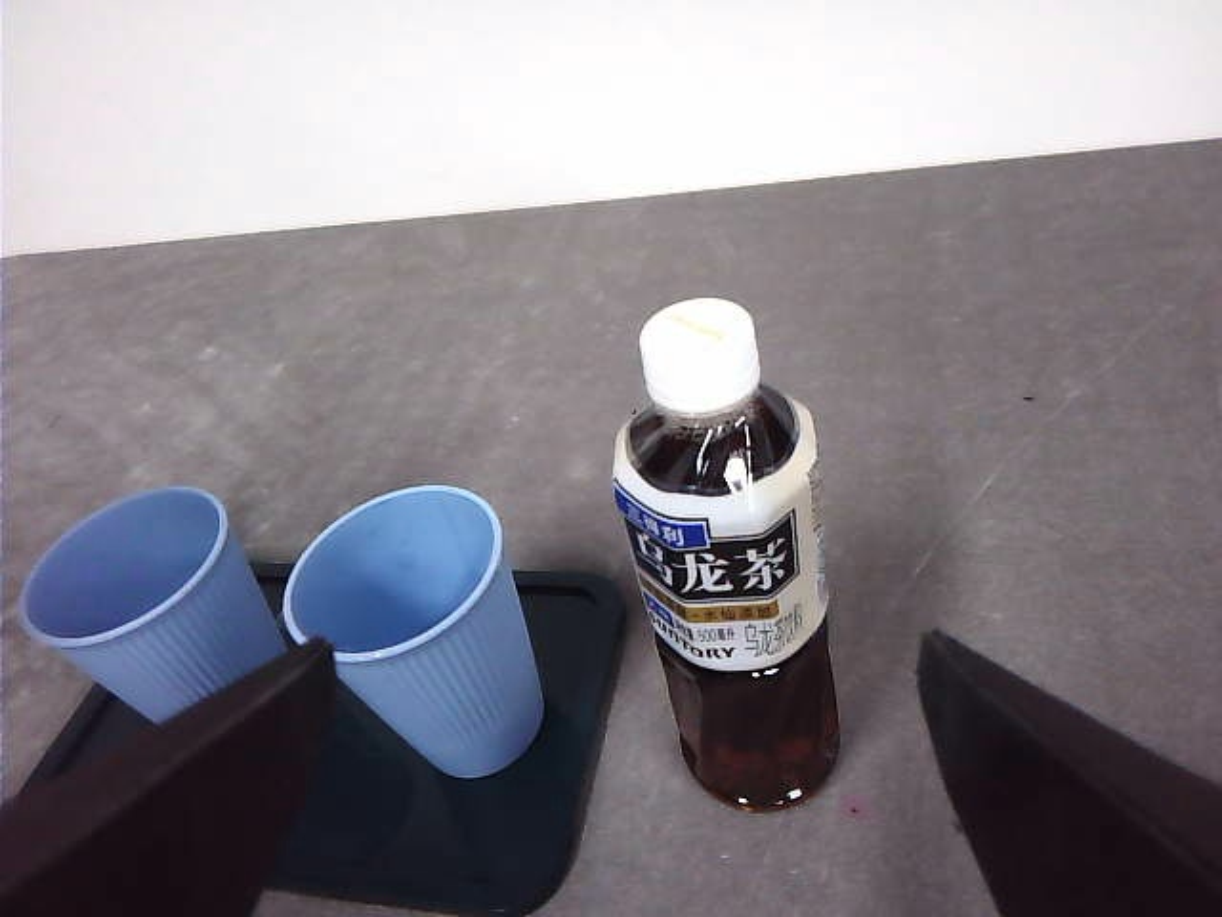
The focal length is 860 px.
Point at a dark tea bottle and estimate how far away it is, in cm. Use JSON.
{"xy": [736, 572], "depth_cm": 23.7}
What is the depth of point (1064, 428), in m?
0.445
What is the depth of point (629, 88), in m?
0.663
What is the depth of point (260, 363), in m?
0.643
